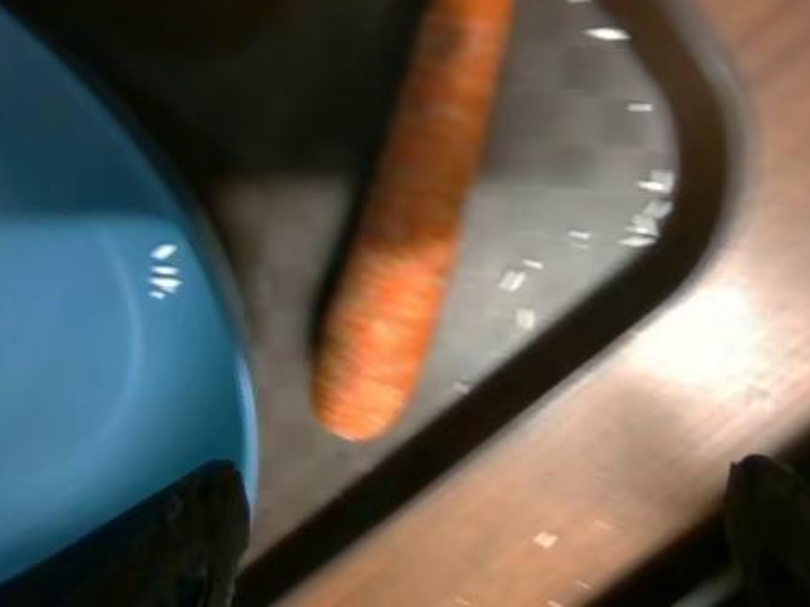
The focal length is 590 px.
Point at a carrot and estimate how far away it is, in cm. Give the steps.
Location: (405, 241)
Opposite edges: (373, 177), (464, 204)
Span in pixels = √((464 − 373)² + (204 − 177)²) = 95 px
Actual span ≈ 2.3 cm
Distance from the camera = focal length × actual span / span in pixels = 590 × 2.3 / 95 = 14.3 cm
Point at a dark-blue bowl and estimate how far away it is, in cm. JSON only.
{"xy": [42, 316], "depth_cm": 15.4}
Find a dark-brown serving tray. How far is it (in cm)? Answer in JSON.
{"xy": [695, 188], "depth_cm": 15.8}
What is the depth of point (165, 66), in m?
0.138
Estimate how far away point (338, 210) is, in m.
0.155
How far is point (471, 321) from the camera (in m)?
0.170
